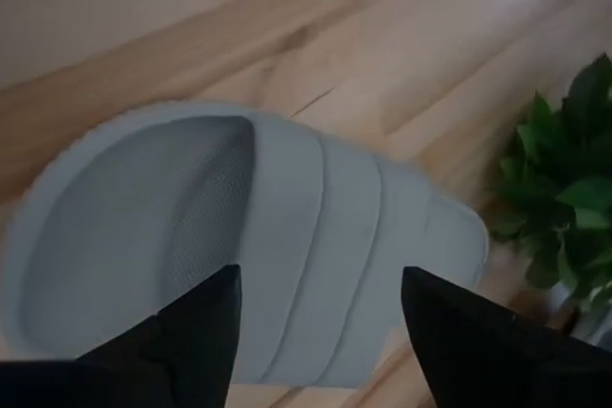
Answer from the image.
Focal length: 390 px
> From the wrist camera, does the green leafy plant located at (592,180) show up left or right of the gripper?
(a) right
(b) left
a
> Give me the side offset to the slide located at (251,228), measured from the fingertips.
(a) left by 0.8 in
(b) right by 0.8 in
a
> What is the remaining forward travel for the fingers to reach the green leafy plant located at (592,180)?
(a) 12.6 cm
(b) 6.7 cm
a
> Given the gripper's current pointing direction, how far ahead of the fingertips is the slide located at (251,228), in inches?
0.4 in
